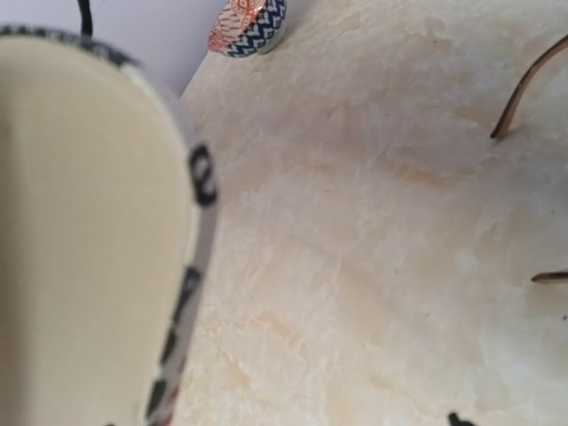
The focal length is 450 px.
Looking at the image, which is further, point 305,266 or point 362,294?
point 305,266

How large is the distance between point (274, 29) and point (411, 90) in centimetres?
22.4

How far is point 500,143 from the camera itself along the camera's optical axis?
25.4cm

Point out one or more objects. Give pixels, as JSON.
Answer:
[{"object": "small orange-and-blue patterned pouch", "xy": [248, 25]}]

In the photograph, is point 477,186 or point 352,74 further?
point 352,74

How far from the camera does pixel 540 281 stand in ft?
0.672

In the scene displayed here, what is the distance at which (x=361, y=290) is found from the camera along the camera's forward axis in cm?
28.6

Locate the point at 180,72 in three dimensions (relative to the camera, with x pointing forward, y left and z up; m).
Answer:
(0.736, 0.167, 0.238)

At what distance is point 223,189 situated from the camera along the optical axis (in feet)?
1.544

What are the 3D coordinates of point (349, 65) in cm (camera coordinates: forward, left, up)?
(40.0, -6.3, 13.5)

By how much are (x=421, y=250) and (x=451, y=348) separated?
6.4cm

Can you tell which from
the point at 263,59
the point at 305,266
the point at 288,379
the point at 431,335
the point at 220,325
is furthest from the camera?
the point at 263,59

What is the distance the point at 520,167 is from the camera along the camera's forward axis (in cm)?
23.8

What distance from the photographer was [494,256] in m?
0.229

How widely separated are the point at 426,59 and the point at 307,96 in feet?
0.433

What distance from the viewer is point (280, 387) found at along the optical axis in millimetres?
301

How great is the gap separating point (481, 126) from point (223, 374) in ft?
0.867

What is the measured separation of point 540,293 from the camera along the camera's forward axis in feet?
0.665
